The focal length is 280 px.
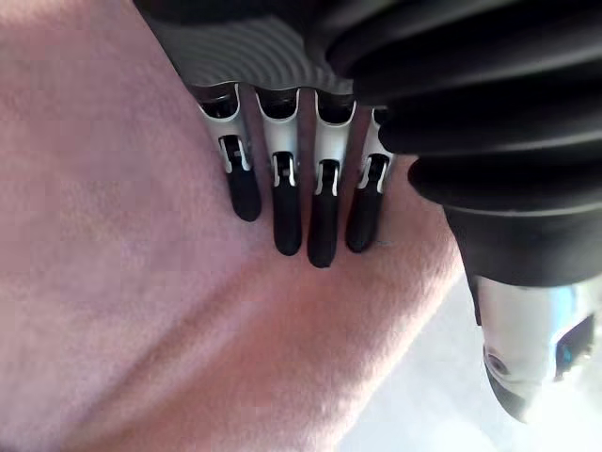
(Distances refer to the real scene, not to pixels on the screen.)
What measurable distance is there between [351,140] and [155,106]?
8.5 centimetres

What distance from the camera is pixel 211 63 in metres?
0.074

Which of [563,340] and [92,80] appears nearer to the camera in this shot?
[563,340]

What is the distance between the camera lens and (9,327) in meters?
0.110

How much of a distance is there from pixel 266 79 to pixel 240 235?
70mm

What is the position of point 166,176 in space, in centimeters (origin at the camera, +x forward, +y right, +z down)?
(12.3, -6.2, -2.5)

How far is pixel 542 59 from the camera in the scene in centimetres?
4.2

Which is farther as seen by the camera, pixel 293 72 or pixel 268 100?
pixel 268 100

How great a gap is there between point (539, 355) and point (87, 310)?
0.159 metres

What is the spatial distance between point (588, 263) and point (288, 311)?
4.00 inches

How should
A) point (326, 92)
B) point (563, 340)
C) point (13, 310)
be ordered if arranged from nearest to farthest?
1. point (563, 340)
2. point (326, 92)
3. point (13, 310)

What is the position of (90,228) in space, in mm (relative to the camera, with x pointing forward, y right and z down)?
(112, -87, -2)

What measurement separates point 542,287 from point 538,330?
0.041 ft

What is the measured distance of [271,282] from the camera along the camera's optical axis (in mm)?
132

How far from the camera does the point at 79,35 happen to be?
0.109 meters

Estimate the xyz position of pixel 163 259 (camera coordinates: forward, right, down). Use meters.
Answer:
(0.125, -0.064, 0.011)

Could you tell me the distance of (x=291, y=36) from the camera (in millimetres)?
61

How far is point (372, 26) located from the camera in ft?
0.171

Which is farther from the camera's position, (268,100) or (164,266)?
(164,266)

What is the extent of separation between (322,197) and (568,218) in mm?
81

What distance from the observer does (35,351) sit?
11.4cm

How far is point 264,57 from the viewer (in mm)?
70

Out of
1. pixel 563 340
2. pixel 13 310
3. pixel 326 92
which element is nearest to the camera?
pixel 563 340
